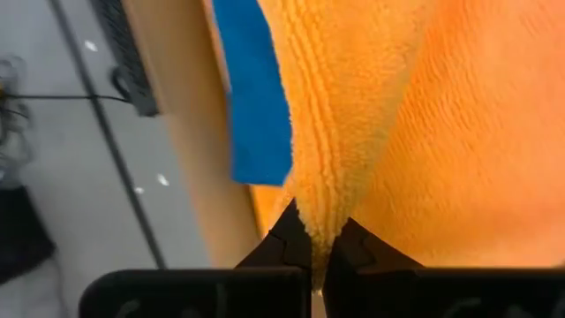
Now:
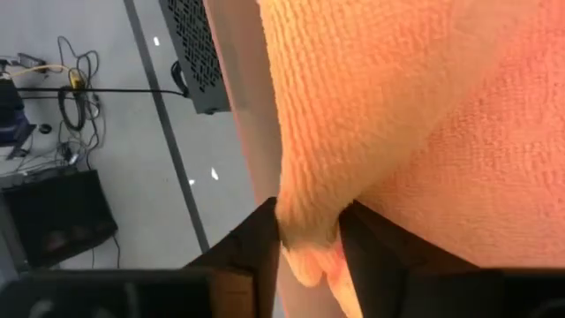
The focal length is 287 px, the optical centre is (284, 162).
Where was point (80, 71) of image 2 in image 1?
[2, 79]
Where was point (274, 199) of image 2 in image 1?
on the gripper
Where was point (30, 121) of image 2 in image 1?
out of view
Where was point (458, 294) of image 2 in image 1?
on the gripper
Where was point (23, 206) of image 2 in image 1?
out of view
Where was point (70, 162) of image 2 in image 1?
out of view
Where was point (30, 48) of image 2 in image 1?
out of view
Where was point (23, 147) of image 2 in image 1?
out of view
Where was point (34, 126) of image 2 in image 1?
out of view
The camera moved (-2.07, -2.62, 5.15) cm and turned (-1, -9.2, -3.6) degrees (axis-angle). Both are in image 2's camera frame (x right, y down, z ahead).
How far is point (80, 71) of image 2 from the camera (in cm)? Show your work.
In image 1: (2, 79)
Lens distortion: small
Without the rotation = (2, 79) rotated by (1, 9.2, 3.6) degrees = (85, 70)
Parallax in x = 85 - 80 = 5 px, too small to triangulate
Depth by eye: about 171.4 cm
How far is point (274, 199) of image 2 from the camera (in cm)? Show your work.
In image 1: it moves with the camera, so can't triangulate
Depth by eye: about 10.3 cm
